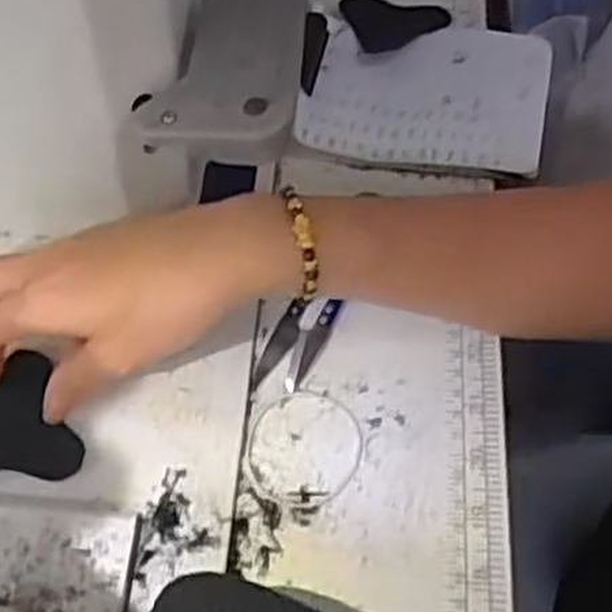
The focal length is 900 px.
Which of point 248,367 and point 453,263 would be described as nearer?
point 453,263

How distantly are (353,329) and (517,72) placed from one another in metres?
0.174

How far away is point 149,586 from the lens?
14.88 inches

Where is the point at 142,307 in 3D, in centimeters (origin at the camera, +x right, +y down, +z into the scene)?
(-6.4, 0.0, 35.3)

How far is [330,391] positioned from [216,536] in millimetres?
83

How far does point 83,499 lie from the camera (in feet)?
1.299

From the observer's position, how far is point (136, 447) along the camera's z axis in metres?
0.407

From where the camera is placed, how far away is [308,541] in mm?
388

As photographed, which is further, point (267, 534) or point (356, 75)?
point (356, 75)

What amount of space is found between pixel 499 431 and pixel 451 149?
154mm

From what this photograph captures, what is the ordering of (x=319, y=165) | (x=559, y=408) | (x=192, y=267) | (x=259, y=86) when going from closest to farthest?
(x=192, y=267)
(x=259, y=86)
(x=319, y=165)
(x=559, y=408)

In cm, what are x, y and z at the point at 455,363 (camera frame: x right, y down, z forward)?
(6.9, 2.6, 41.8)

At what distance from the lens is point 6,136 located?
412mm

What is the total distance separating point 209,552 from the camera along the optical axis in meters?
0.383

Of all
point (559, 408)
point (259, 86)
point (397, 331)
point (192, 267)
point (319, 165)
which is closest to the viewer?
point (192, 267)

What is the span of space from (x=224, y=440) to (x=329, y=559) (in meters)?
0.071

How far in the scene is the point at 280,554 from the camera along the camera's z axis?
0.386 meters

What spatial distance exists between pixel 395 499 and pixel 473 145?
7.53 inches

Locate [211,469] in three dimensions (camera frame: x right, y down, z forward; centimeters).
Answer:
(-4.2, 7.2, 40.4)

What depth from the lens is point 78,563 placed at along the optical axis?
14.75 inches

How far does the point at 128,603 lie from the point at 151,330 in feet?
0.369

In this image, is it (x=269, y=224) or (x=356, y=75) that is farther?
(x=356, y=75)

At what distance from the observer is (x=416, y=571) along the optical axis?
0.374 meters
